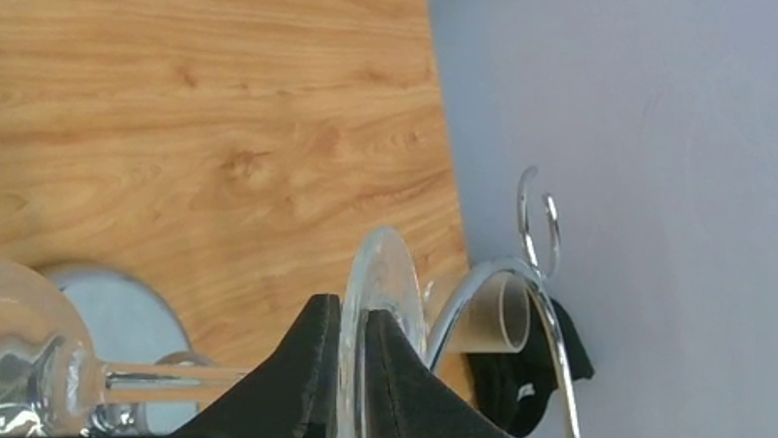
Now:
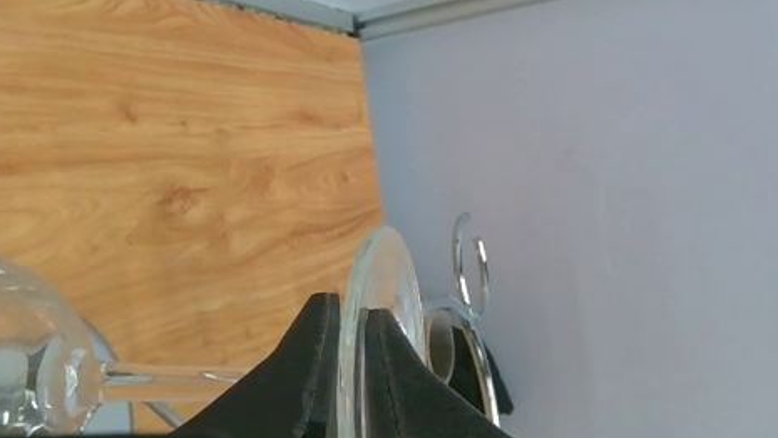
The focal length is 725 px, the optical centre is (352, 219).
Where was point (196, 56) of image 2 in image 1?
[255, 16]
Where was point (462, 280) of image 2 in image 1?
[528, 239]
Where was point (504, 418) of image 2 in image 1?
[581, 384]
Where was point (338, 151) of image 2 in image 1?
[406, 110]
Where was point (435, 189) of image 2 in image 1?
[509, 148]
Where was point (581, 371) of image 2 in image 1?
[666, 335]
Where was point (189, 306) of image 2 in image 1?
[255, 271]
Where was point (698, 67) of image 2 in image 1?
out of view
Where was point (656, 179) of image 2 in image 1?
[749, 131]
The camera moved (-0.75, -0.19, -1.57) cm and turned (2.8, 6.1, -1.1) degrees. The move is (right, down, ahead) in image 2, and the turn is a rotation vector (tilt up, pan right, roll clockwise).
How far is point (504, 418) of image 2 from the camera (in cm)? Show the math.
Match in image 1: (581, 384)
Lens distortion: small
With the camera's turn undone = (581, 384) rotated by (-2.8, -6.1, 1.1) degrees = (497, 420)
Disparity in x = 497 - 504 = -7 px, too small to triangulate
Depth by eye: about 88.1 cm
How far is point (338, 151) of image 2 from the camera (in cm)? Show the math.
Match in image 1: (406, 110)
Lens distortion: small
With the camera's turn undone = (406, 110) rotated by (-2.8, -6.1, 1.1) degrees = (330, 147)
Disparity in x = 330 - 338 = -8 px, too small to triangulate
Depth by eye: about 74.3 cm
